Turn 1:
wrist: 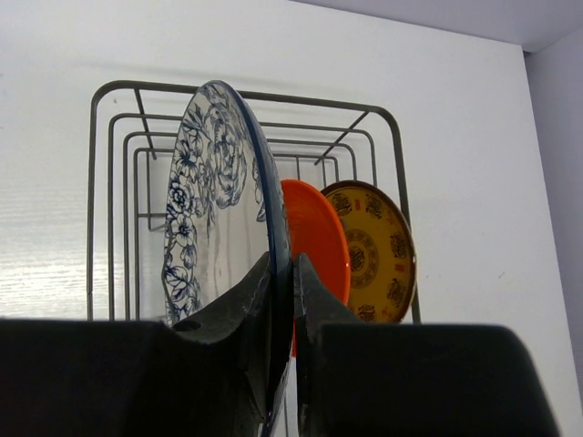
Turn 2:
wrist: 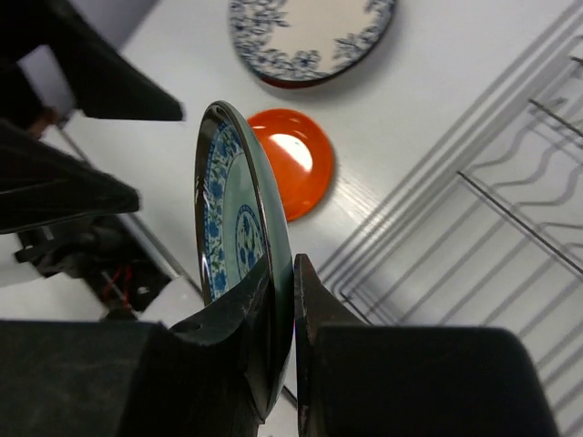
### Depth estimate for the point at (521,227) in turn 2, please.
about 0.389 m

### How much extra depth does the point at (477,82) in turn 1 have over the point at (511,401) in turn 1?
about 0.509 m

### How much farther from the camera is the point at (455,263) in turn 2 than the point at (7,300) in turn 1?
0.109 m

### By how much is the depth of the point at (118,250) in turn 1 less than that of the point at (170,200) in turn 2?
0.190 m

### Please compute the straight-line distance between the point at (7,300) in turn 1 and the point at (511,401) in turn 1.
about 0.375 m

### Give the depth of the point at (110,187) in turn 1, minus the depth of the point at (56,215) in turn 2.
0.147 m

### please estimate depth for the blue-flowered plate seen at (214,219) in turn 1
about 0.217 m

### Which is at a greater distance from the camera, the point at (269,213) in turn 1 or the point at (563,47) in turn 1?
the point at (563,47) in turn 1

